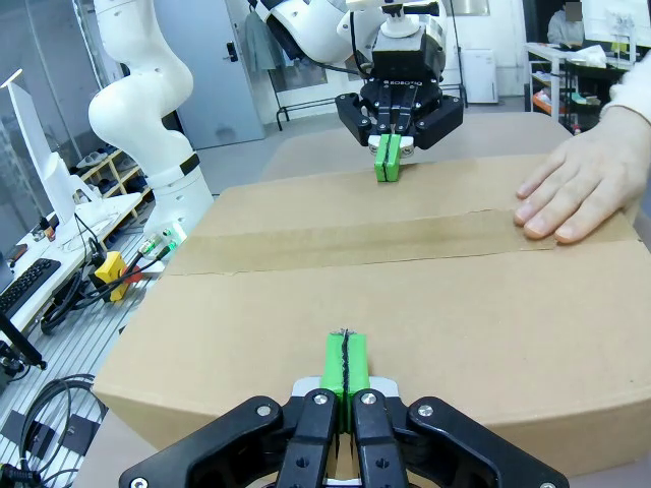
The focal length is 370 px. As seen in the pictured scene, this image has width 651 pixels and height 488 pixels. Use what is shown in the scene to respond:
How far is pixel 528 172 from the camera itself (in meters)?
0.27

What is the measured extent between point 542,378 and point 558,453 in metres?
0.05

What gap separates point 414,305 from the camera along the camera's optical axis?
0.18 metres

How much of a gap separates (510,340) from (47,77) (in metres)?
3.35

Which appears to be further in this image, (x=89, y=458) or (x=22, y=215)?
(x=22, y=215)

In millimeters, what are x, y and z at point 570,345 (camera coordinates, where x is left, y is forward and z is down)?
(-110, 137, 42)

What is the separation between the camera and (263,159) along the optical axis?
3.25 meters

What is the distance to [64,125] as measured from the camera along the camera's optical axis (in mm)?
2363

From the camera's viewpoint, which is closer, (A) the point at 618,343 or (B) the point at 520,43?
(A) the point at 618,343

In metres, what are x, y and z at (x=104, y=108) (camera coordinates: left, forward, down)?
(0.367, 0.497, -0.239)

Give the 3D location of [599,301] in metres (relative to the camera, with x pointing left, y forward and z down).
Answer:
(-0.131, 0.141, 0.023)

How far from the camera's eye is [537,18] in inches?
105.62

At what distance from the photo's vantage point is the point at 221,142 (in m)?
3.92

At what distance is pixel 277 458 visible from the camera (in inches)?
3.86

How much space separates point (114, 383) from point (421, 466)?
16.1 cm

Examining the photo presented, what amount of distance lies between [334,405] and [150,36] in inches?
27.05

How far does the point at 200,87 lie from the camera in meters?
3.47

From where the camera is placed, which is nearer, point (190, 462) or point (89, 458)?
point (190, 462)

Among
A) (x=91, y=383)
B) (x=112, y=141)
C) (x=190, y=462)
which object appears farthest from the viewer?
(x=112, y=141)

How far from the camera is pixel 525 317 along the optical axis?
157 mm

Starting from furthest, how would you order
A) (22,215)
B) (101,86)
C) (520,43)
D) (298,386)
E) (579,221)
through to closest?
(520,43)
(101,86)
(22,215)
(579,221)
(298,386)

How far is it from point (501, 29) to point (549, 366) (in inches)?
160.16

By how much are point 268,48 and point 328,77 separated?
75.9cm
